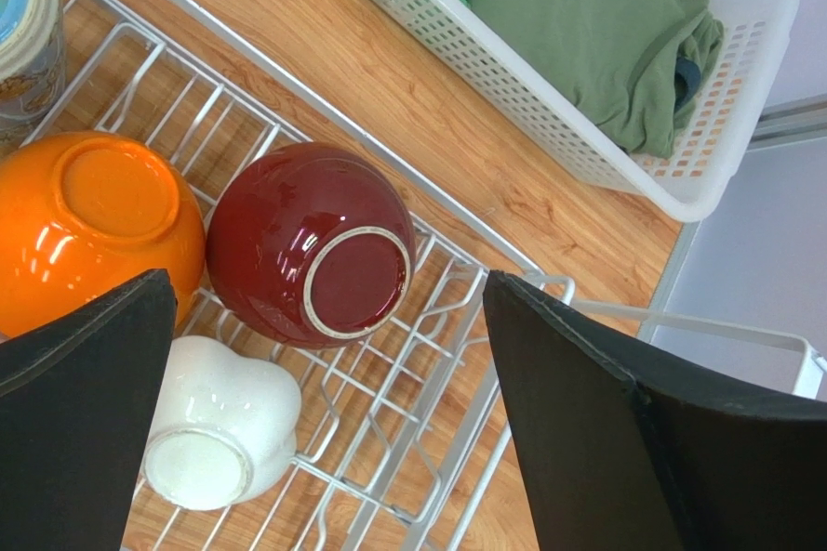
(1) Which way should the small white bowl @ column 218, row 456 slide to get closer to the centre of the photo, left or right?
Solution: right
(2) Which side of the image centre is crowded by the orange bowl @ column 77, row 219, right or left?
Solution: left
